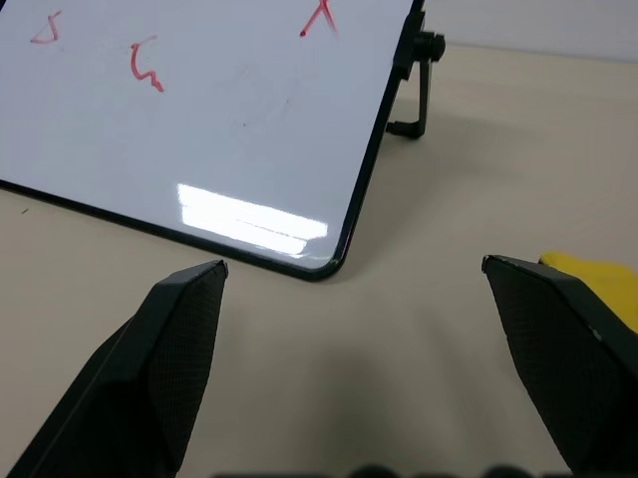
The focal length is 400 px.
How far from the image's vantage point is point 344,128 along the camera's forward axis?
0.19m

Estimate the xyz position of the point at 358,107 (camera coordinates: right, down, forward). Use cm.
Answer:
(2.2, -6.4, 19.1)

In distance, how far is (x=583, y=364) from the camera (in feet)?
0.22

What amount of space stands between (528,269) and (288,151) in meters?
0.14

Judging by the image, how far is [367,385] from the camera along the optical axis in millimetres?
150

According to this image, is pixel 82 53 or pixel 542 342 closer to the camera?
pixel 542 342

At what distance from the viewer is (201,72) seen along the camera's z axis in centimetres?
21.4

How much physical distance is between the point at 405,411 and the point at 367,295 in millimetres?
56

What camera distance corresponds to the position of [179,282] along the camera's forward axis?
0.258 ft

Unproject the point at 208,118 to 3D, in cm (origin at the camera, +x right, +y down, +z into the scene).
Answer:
(-5.6, -6.5, 21.0)

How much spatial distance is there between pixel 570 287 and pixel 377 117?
0.14 meters

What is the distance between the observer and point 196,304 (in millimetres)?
81

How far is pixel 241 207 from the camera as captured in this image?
0.19 metres

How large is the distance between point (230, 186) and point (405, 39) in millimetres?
112

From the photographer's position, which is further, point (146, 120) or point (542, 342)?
point (146, 120)

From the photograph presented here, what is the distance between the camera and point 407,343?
163 millimetres

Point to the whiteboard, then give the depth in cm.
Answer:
[198,120], 21.1 cm
